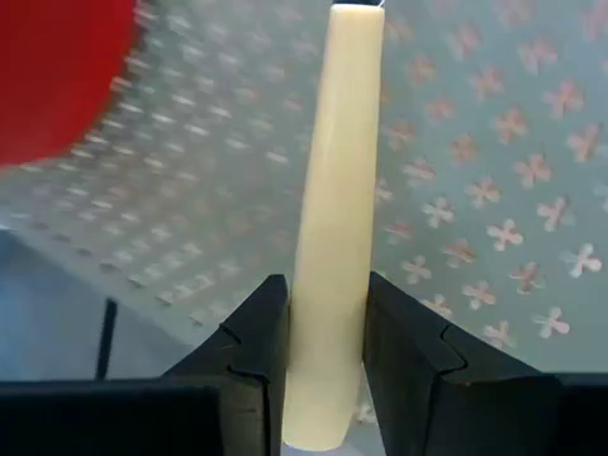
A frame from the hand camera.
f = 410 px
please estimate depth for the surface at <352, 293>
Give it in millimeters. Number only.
95
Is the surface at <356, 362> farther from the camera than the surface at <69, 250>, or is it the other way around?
surface at <69, 250>
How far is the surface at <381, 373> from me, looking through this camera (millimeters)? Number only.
88
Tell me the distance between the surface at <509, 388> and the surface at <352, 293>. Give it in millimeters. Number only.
48
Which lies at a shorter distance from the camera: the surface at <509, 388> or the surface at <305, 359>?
surface at <509, 388>
